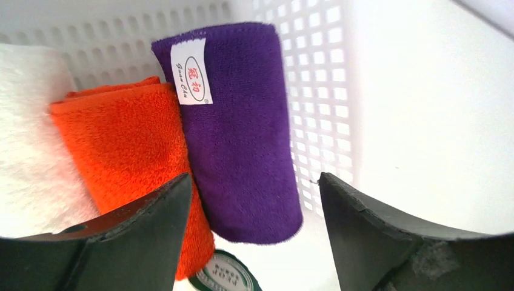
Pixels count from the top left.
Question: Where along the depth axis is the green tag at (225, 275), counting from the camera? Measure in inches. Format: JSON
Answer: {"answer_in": 7.1}

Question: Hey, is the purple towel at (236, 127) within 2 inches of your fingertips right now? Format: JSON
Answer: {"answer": true}

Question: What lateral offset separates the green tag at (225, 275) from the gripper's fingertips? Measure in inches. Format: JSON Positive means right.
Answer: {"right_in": -0.8}

